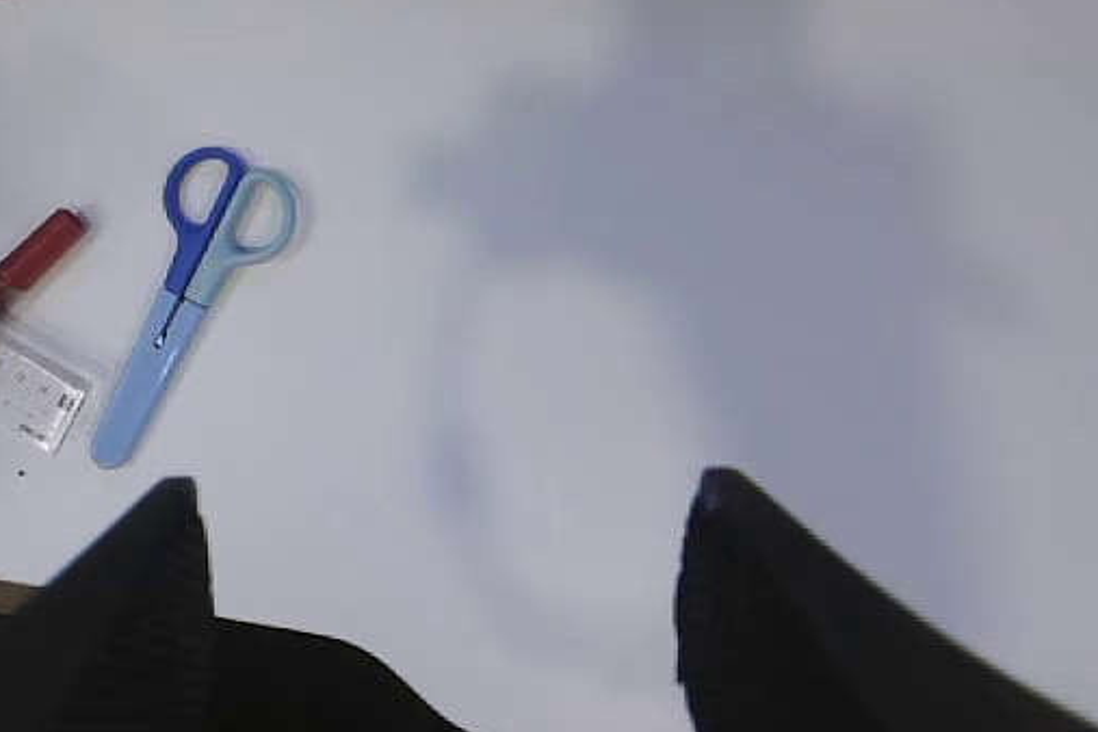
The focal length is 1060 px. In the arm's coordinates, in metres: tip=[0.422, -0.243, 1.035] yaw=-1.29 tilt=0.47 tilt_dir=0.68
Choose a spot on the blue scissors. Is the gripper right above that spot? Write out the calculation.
Blue scissors: at (211, 254)
Going straight down, the gripper lands at: (562, 354)
Gap right in the image: about -0.125 m
Gap up in the image: about 0.036 m
Image right, in the arm's axes = (cos(yaw), sin(yaw)) = (cos(-1.29), sin(-1.29)) = (0.277, -0.961)
Image up, in the arm's axes = (-sin(yaw), cos(yaw)) = (0.961, 0.277)
Move = gap right * image right + gap up * image up = -0.125 * (0.277, -0.961) + 0.036 * (0.961, 0.277) = (0.000, 0.130) m
Goal = tip + move = (0.422, -0.243) + (0.000, 0.130) = (0.422, -0.113) m
Distance to move = sqrt(0.000^2 + 0.130^2) = 0.130 m
Lined up (within 0.02 m)? 0.130 >= 0.02, so no
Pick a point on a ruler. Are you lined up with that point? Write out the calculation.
Ruler: at (7, 380)
Going straight down, the gripper lands at: (562, 354)
Gap right in the image: about -0.206 m
Gap up in the image: about -0.010 m
Image right, in the arm's axes = (cos(yaw), sin(yaw)) = (cos(-1.29), sin(-1.29)) = (0.277, -0.961)
Image up, in the arm's axes = (-sin(yaw), cos(yaw)) = (0.961, 0.277)
Move = gap right * image right + gap up * image up = -0.206 * (0.277, -0.961) + (-0.010) * (0.961, 0.277) = (-0.067, 0.195) m
Goal = tip + move = (0.422, -0.243) + (-0.067, 0.195) = (0.355, -0.048) m
Distance to move = sqrt((-0.067)^2 + 0.195^2) = 0.206 m
Lined up (within 0.02 m)? 0.206 >= 0.02, so no
